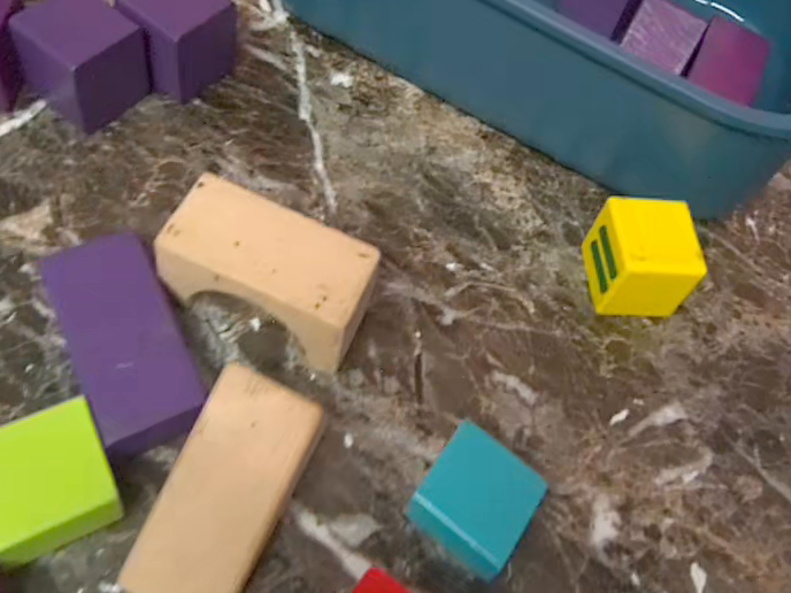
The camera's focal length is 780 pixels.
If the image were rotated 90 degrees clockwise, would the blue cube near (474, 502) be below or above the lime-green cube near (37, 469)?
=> below
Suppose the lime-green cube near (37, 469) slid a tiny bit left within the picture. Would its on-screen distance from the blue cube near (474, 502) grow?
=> yes
